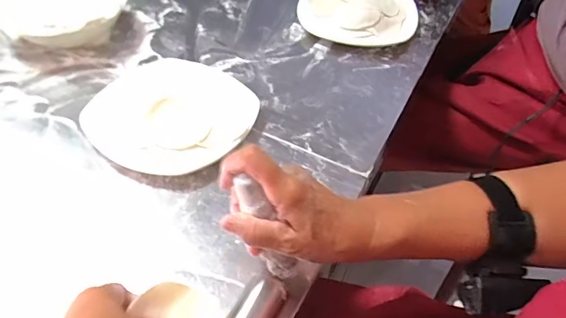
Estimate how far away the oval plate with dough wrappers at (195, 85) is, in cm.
52.9
